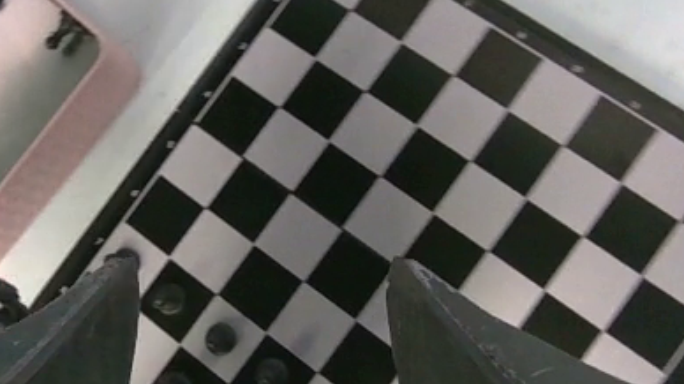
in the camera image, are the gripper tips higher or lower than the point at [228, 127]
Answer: Lower.
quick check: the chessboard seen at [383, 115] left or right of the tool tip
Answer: Right.
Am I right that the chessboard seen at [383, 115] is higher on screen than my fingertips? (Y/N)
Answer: Y.
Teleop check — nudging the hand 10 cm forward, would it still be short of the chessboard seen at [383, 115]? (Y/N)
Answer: Y.
